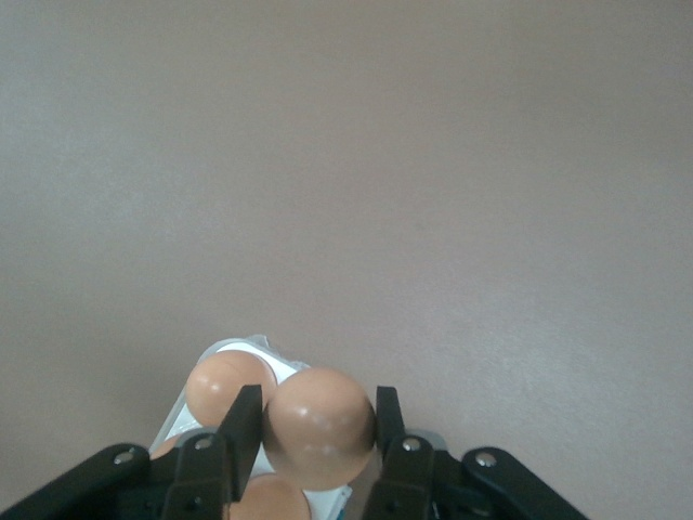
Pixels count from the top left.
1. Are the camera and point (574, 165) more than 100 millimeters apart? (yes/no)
Yes
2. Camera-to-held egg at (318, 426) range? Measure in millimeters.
Roughly 137 millimeters
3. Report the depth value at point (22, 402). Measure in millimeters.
Roughly 278 millimeters
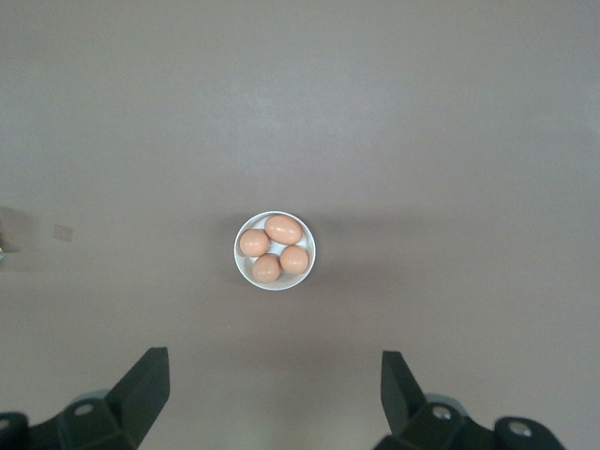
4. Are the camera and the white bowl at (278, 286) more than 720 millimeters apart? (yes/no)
No
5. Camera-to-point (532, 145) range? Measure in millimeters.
Roughly 553 millimeters
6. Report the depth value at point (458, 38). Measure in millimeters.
Roughly 525 millimeters
